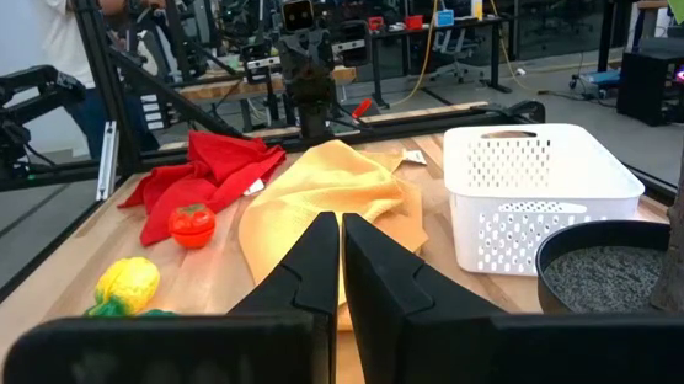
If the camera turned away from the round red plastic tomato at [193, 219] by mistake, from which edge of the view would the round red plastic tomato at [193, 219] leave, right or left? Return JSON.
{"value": "left"}
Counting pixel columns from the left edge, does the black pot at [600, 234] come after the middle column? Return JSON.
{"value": "yes"}
